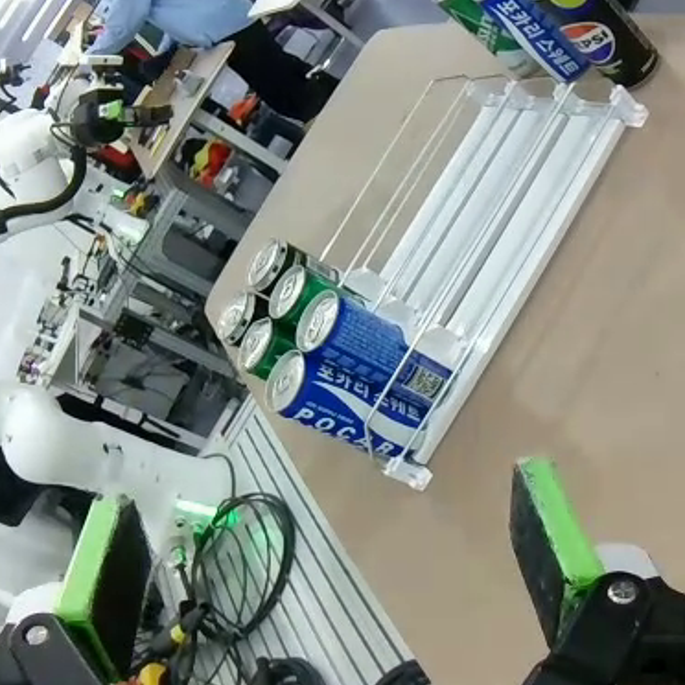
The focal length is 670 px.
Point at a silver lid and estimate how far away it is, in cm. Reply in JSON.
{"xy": [286, 378], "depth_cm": 51.4}
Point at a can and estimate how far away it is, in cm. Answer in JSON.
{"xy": [592, 19], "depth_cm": 50.8}
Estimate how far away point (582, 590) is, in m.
0.097
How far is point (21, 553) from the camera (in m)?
2.969
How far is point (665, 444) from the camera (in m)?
0.398
